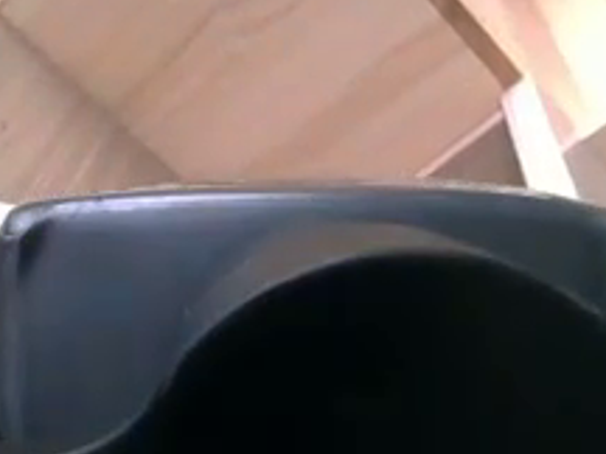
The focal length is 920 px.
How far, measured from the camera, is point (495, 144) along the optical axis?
718 millimetres

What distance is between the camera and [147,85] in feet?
2.407

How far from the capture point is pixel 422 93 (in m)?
0.724

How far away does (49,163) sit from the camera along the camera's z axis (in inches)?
25.05

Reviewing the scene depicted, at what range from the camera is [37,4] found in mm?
707

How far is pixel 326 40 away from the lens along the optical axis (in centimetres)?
71.0

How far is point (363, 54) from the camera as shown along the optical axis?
714 mm

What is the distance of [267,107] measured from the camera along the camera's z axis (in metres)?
0.737

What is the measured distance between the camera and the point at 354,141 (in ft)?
2.442
